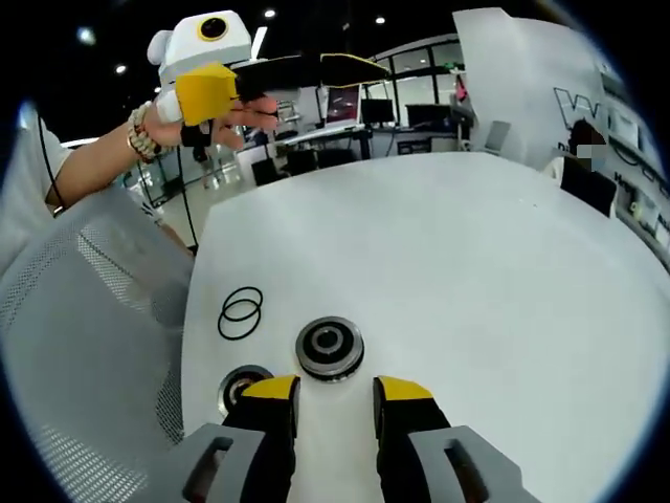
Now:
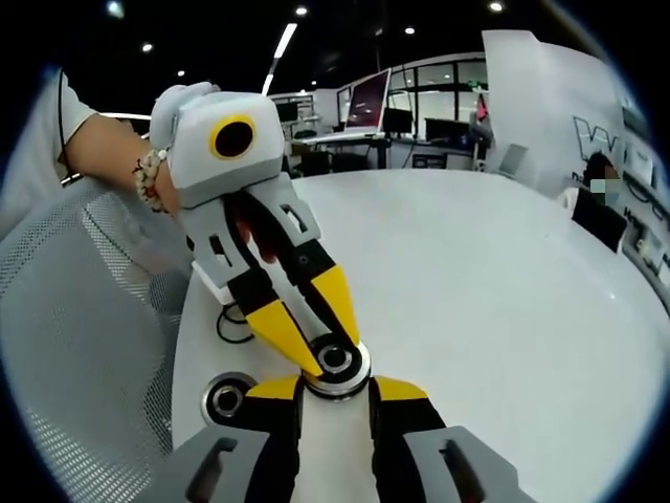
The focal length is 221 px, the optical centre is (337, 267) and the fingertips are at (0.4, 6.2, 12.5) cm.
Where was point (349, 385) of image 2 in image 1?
[343, 364]
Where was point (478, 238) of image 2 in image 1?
[466, 215]
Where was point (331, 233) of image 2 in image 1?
[321, 229]
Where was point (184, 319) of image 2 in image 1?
[187, 323]
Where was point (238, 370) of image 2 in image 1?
[248, 363]
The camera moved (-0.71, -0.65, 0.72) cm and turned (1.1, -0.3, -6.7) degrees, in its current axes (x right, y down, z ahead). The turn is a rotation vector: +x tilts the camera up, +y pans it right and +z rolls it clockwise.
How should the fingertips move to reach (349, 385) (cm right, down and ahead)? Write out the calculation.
Same point in image 1: (343, 364)
Lens distortion: too large to triangulate
Estimated depth ~ 10.9 cm
Right of the camera ~ 0.7 cm
Down from the camera ~ 6.4 cm
Offset = (right, down, depth) - fingertips = (0.7, 6.4, 10.9) - (0.4, 6.2, 12.5) = (0.3, 0.2, -1.6) cm
Between the fingers? yes
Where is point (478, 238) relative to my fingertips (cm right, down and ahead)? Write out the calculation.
Same point in image 1: (466, 215)
Lens distortion: too large to triangulate
Estimated depth ~ 27.1 cm
Right of the camera ~ 20.5 cm
Down from the camera ~ -4.3 cm
Offset = (right, down, depth) - fingertips = (20.5, -4.3, 27.1) - (0.4, 6.2, 12.5) = (20.1, -10.5, 14.6) cm
Between the fingers? no
